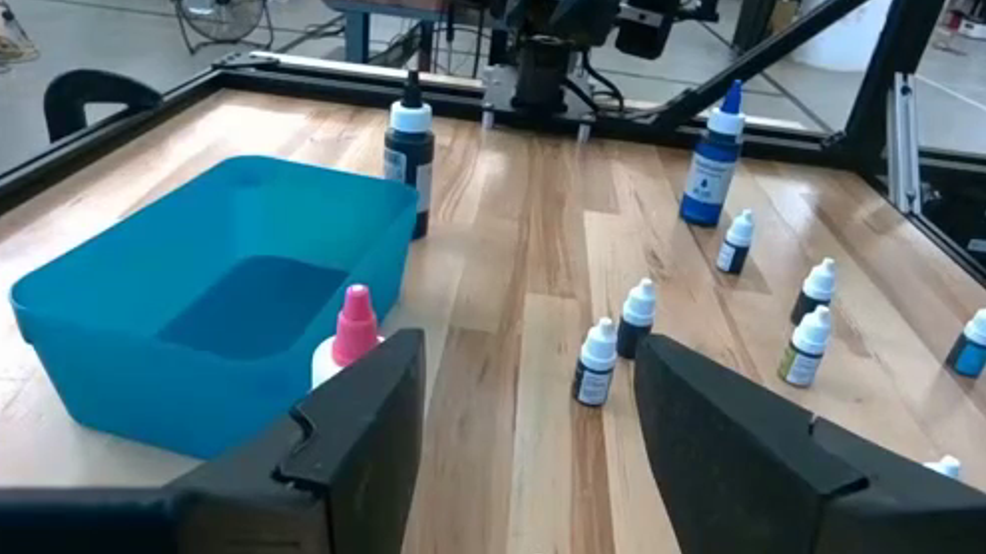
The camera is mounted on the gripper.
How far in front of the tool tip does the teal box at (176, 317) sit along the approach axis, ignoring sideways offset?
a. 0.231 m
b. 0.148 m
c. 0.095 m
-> a
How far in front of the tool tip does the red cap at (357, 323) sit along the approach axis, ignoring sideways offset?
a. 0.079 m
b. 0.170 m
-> a
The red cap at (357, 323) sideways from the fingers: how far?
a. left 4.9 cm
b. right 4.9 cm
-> a
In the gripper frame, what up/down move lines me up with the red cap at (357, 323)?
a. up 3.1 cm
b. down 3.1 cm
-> b
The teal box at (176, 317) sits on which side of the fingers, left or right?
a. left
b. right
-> a
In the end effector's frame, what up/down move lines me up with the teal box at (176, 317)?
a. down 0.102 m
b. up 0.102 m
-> a
